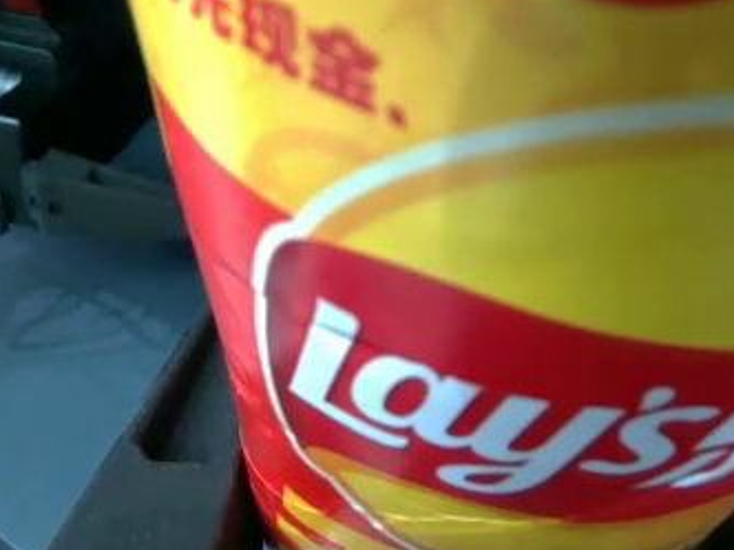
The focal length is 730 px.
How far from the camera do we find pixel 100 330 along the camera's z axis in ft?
1.345

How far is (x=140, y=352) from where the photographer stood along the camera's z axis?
0.396 meters

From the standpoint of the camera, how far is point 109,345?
1.315ft

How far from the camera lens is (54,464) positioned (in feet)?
1.131

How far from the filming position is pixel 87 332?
40.9 cm
